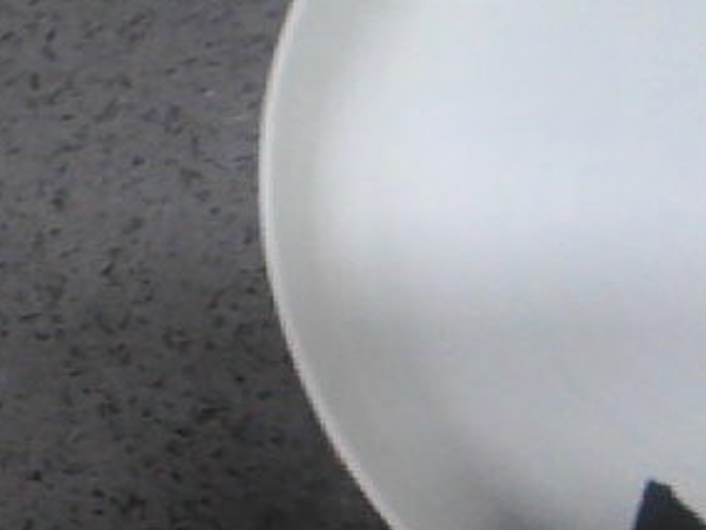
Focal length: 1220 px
> Camera-to-point (418, 13) range? Use a full sentence.
Measured from the camera, point (418, 13) is 228 millimetres away.
> At what distance from the camera does point (580, 133) appear? Use a full sentence.
The camera sees point (580, 133) at a depth of 226 millimetres.
> How far back from the lens is point (326, 371)? Use a full sentence.
From the viewpoint of this photo, point (326, 371) is 194 millimetres away.
> Please report the distance between the lens and point (307, 523). Use a full sentence.
Point (307, 523) has a depth from the camera of 203 millimetres.
> Is the gap between the camera and point (187, 55) smaller than 400 millimetres? (Y/N)
Y
> What is the distance between the camera and point (466, 312)? Use a full sentence.
Point (466, 312) is at a depth of 215 millimetres.
